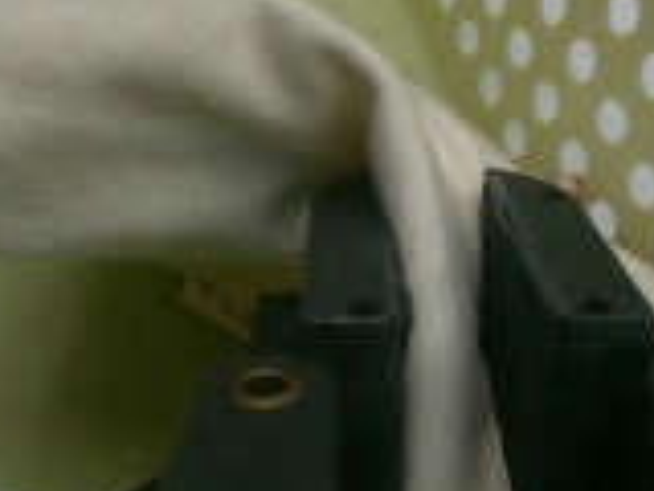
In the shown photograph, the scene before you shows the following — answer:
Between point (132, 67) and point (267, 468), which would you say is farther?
point (132, 67)

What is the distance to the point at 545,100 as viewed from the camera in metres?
0.194

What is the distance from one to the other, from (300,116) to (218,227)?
0.070 feet

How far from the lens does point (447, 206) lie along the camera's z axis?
0.322ft

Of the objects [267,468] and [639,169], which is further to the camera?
[639,169]

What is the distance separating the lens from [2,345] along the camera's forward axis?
17.9cm

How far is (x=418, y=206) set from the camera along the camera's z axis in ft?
0.311

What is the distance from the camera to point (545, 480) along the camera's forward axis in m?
0.079

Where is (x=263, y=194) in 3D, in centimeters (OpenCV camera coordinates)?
(-0.8, -0.7, 11.5)

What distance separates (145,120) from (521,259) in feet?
0.154

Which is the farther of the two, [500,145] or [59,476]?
[500,145]

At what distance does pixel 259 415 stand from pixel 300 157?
0.160 feet

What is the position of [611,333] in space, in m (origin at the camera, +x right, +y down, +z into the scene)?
(0.024, 0.007, 0.075)

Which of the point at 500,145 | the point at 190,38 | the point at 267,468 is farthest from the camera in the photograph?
the point at 500,145

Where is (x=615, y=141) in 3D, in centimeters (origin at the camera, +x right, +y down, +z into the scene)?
(5.8, -2.1, 17.7)

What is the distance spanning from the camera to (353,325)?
77mm

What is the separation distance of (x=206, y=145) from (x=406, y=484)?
4.7 cm

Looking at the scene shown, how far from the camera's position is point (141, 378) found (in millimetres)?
183

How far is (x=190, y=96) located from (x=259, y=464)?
0.052 m

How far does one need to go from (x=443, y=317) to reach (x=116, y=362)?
0.108 meters

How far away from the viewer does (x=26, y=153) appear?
105 millimetres

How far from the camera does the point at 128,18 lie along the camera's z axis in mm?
99

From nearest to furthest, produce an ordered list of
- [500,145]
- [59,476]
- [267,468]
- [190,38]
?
[267,468] < [190,38] < [59,476] < [500,145]
